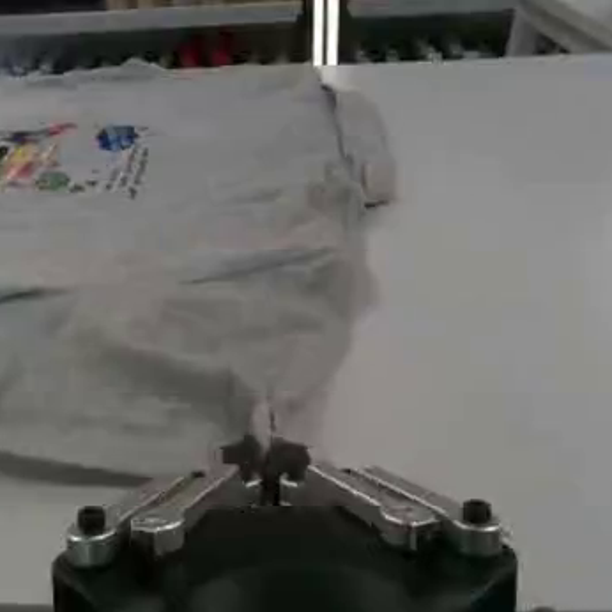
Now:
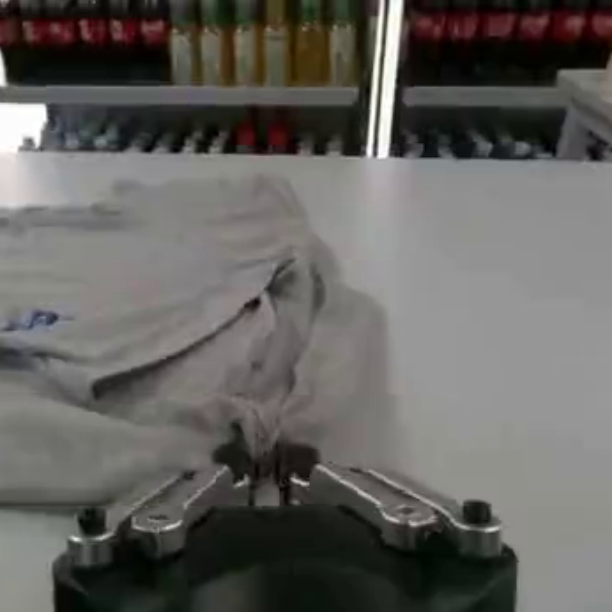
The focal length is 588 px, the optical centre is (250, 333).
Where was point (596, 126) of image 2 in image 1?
[544, 25]
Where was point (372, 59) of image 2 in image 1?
out of view
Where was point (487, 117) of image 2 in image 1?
[436, 29]
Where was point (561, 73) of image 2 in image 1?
out of view
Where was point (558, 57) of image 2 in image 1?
out of view
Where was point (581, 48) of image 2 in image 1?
out of view
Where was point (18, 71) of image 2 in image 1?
out of view
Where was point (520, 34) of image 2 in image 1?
out of view
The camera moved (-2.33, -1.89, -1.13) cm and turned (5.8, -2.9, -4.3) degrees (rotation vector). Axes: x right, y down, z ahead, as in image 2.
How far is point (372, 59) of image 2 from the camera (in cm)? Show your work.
Match in image 1: out of view, so can't triangulate
Depth ≈ 120.2 cm
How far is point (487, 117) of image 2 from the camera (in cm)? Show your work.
Match in image 1: (436, 29)
Lens distortion: small
Without the rotation = (436, 29) rotated by (-5.8, 2.9, 4.3) degrees = (480, 111)
Disparity in x = 480 - 487 = -7 px, too small to triangulate
Depth ≈ 148.3 cm
